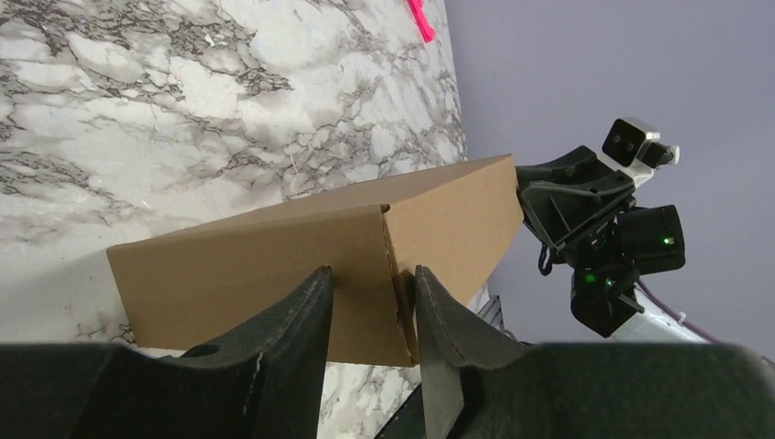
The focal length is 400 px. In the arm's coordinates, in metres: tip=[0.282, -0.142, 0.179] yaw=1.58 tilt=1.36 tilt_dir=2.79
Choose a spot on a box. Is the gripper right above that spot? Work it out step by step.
Box: at (203, 274)
Where the gripper would land: (367, 274)
Error right in the picture ≈ -0.008 m
Error up in the picture ≈ 0.006 m
Picture right, in the arm's axes = (cos(yaw), sin(yaw)) = (cos(1.58), sin(1.58)) = (-0.009, 1.000)
Picture up, in the arm's axes = (-sin(yaw), cos(yaw)) = (-1.000, -0.009)
Move = error right × picture right + error up × picture up = -0.008 × (-0.009, 1.000) + 0.006 × (-1.000, -0.009) = (-0.006, -0.008) m
New position = tip + move = (0.282, -0.142) + (-0.006, -0.008) = (0.276, -0.150) m
Length of the move = √((-0.006)² + (-0.008)²) = 0.010 m
Lined up (within 0.02 m)? 0.010 < 0.02, so yes
